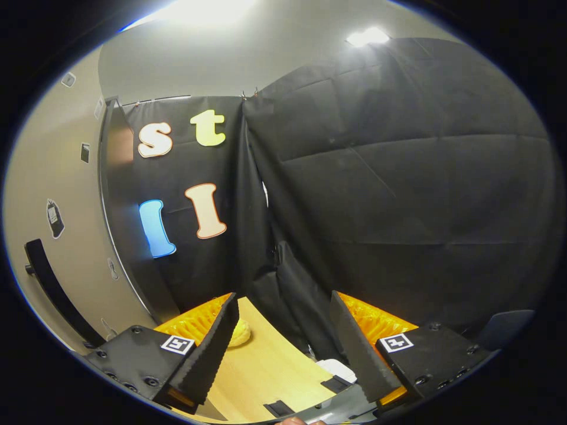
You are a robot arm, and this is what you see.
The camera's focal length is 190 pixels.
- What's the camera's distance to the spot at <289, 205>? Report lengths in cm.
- Around 79.2 centimeters.
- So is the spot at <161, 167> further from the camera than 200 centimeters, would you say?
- No
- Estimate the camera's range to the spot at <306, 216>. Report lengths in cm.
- Approximately 73.3 centimeters.
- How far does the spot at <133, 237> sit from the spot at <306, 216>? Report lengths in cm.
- ~59.9 centimeters
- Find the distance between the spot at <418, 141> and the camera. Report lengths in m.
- It's roughly 0.381 meters from the lens.
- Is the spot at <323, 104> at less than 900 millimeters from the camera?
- Yes
